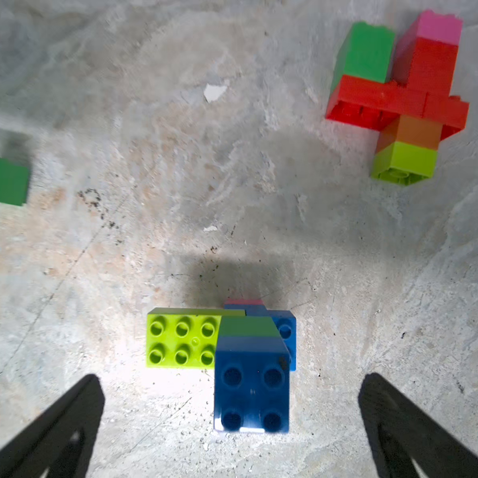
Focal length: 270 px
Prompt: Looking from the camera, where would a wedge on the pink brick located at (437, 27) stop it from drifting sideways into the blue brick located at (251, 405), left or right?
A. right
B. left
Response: B.

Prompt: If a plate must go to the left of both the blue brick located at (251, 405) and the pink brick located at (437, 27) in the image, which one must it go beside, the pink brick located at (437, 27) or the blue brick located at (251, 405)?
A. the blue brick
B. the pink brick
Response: A.

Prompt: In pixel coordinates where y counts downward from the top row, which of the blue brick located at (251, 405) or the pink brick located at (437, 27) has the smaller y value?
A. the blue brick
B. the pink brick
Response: B.

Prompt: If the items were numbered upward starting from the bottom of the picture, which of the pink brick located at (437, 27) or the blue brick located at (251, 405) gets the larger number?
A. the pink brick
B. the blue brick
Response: A.

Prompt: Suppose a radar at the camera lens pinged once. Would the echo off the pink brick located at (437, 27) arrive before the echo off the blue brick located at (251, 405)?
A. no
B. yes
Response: A.

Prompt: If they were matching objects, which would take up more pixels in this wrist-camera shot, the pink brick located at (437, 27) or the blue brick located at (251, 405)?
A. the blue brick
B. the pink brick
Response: A.

